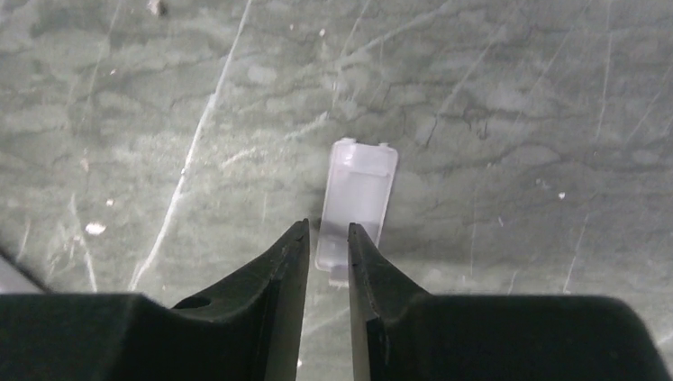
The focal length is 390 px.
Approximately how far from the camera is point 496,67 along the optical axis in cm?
13.1

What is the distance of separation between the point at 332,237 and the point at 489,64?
8.5 centimetres

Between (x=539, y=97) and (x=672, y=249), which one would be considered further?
(x=672, y=249)

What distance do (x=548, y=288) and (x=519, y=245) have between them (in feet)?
0.086

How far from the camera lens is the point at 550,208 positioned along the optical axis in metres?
0.150

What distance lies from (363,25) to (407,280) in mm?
85

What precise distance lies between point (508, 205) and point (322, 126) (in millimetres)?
78

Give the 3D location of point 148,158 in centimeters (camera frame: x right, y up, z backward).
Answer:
(-7.3, 1.2, -15.1)

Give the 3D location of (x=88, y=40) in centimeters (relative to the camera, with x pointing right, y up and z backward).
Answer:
(-8.6, 5.2, -13.5)

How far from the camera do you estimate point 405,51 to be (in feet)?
0.428

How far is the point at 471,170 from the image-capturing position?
0.146 metres

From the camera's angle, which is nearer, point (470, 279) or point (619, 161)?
point (619, 161)

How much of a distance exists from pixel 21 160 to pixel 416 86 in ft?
0.510

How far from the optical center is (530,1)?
0.122 metres

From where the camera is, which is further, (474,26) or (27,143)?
(27,143)

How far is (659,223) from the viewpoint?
0.151 meters

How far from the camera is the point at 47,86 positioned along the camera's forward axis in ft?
0.465

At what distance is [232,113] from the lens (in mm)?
142

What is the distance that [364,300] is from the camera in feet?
0.259

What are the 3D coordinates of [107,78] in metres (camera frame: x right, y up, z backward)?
(-0.082, 0.040, -0.139)
